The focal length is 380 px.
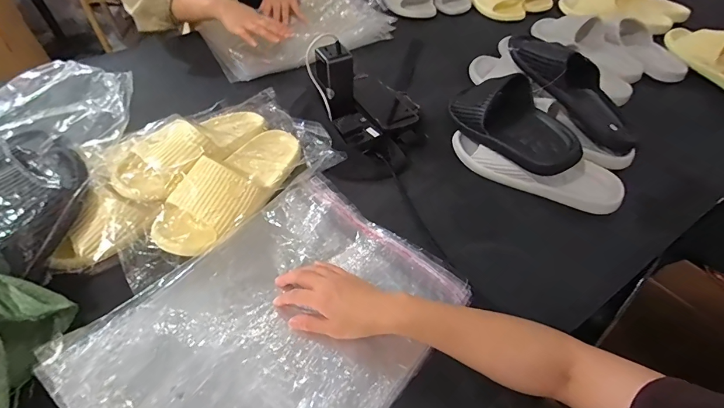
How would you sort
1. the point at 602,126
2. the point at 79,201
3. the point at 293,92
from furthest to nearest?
the point at 293,92, the point at 602,126, the point at 79,201

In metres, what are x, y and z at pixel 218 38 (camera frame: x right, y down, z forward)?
(-0.335, -0.386, 0.881)

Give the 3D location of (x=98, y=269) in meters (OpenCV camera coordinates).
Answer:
(-0.350, 0.087, 0.502)

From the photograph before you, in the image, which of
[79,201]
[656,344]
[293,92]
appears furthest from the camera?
[656,344]

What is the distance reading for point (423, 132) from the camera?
69.8 cm

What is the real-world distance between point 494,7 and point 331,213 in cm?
80.3

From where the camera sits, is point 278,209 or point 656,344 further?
point 656,344

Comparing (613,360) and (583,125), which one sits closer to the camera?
(613,360)

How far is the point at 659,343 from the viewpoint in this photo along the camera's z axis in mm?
1157

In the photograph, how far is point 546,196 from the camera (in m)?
0.591

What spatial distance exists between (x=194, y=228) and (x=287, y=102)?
34.4 centimetres

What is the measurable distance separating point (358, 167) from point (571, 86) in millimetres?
405

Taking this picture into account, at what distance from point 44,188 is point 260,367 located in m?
0.347

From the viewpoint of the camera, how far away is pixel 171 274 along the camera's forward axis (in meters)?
0.484

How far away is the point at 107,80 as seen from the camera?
536 mm

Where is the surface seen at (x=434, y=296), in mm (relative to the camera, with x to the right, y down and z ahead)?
(91, 117, 477)

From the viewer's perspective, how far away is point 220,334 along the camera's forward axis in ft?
1.455

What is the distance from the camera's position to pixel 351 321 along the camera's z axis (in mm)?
422

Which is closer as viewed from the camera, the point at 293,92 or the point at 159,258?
the point at 159,258

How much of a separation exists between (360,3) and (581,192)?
709 mm

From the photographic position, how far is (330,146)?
62.4cm

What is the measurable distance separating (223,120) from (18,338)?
411mm

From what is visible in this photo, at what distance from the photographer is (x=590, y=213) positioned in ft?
1.890
